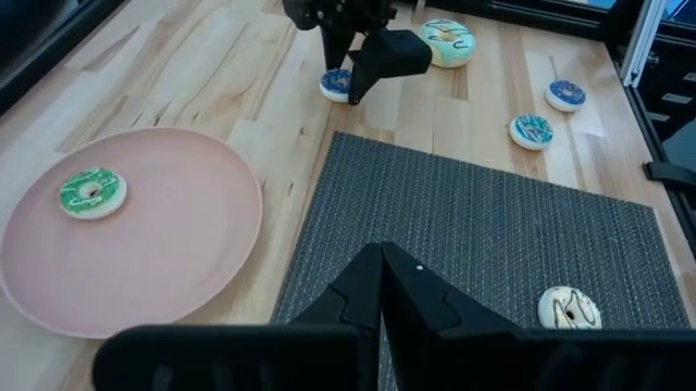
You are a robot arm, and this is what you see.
### Please report the distance between the lens and point (x=462, y=98). I need it in centimetres. Roughly is fine. Answer in JSON.
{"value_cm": 45}

### Checking: how far is point (x=241, y=305) from my camera right now? I need it in centimetres. Roughly is fine. Answer in JSON.
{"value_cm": 28}

### Depth reading at point (x=459, y=232)? I need it in centimetres. Roughly is fine. Answer in JSON.
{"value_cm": 34}

### Camera distance of point (x=463, y=269)? I need it in centimetres. Roughly is fine. Answer in JSON.
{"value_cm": 32}

### How far does point (x=212, y=317) lie from the point of view of this shot? I need it in centimetres. Roughly is fine. Answer in JSON.
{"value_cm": 27}

